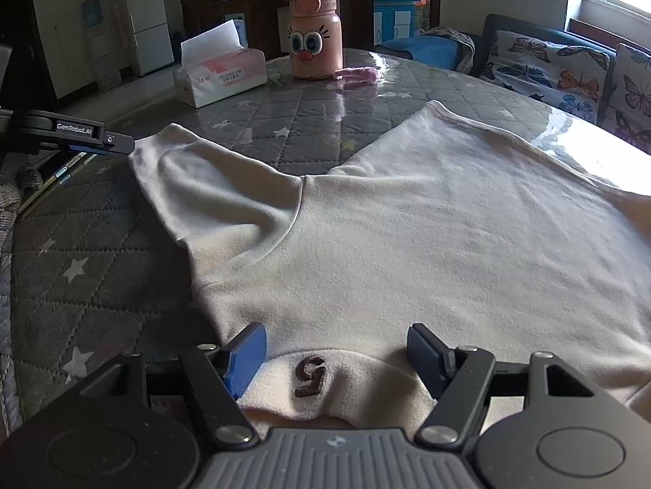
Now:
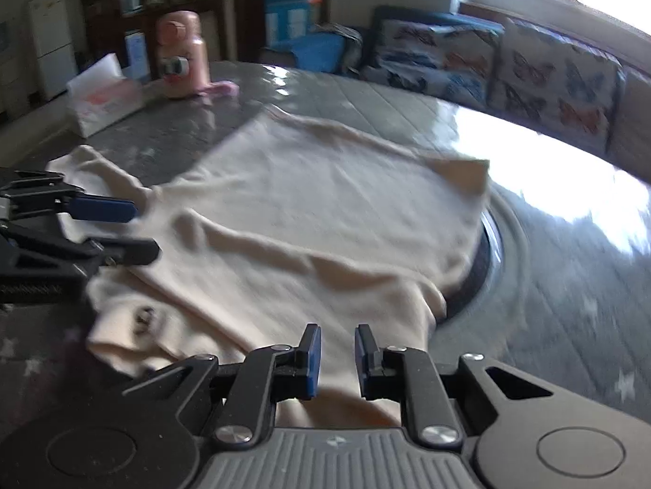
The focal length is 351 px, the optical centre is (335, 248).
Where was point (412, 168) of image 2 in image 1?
[594, 199]
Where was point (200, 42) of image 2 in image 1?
[336, 20]
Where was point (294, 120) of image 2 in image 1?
[461, 122]
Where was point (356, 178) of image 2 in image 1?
[544, 201]
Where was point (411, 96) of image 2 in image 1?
[561, 114]
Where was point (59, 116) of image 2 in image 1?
[151, 92]
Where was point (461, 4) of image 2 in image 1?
[571, 22]
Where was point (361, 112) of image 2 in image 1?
[522, 123]
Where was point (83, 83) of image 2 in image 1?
[199, 47]
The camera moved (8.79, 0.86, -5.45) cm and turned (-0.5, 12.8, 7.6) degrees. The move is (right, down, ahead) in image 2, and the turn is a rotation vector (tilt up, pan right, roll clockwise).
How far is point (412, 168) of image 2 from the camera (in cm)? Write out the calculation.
In image 1: (594, 199)
Lens distortion: too large to triangulate
Depth by eye ≈ 36.3 cm
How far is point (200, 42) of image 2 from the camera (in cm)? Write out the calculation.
In image 1: (336, 20)
Lens distortion: too large to triangulate
Depth by eye ≈ 48.9 cm
